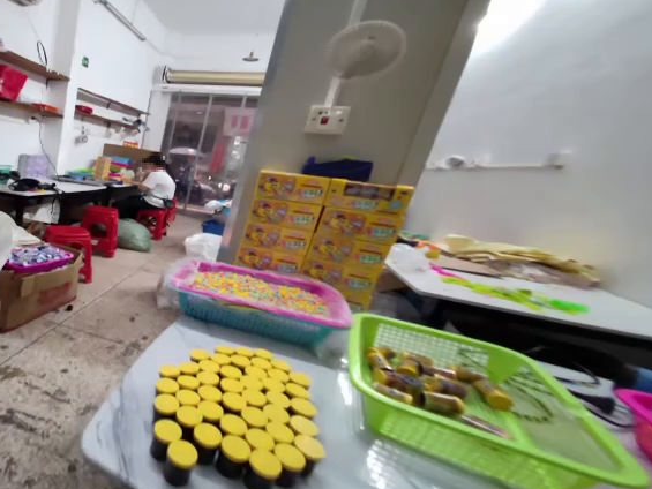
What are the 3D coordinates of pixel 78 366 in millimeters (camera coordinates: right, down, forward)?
(-947, 719, 1344)

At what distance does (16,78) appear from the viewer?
5.541 ft

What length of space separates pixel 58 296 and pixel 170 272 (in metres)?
1.224

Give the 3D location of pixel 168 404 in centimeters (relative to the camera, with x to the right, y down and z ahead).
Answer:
(-18.4, 27.5, 46.4)

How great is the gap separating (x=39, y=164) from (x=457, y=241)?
306.8 cm

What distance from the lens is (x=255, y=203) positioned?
0.981m

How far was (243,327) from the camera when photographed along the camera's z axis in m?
0.796

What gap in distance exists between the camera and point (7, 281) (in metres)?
1.195

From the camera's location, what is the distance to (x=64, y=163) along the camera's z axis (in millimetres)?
2786

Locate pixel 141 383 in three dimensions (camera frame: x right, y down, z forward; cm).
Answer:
(-25.4, 28.6, 52.6)

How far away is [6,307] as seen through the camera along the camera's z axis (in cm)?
122.0

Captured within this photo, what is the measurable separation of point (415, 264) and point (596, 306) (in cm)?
56.7

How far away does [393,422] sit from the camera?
631 millimetres

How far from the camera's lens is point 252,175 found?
3.323ft

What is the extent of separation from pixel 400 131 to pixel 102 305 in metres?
1.779

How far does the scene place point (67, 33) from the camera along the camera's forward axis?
6.857 feet
